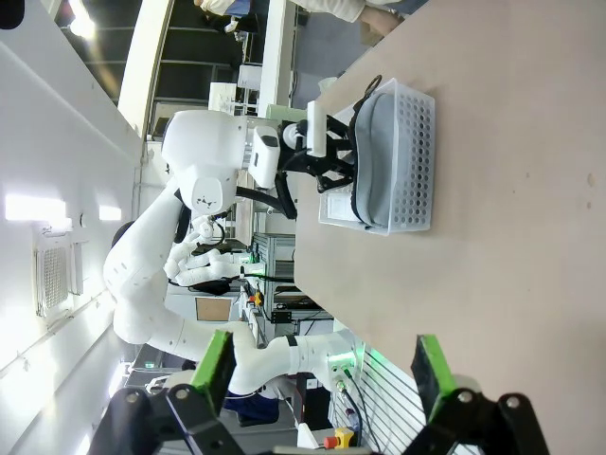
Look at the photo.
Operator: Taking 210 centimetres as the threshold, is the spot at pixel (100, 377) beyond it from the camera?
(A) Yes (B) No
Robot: (A)
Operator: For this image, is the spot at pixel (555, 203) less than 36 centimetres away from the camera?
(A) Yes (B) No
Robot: (A)
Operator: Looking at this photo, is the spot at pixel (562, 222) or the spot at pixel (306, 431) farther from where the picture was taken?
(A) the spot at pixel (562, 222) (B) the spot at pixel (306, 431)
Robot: (B)
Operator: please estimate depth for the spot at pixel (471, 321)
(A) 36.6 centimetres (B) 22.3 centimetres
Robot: (A)
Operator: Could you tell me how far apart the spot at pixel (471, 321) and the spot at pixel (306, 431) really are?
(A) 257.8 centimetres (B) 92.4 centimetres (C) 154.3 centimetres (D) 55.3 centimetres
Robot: (B)
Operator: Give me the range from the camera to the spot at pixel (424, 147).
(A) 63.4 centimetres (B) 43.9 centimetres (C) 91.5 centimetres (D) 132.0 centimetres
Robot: (B)
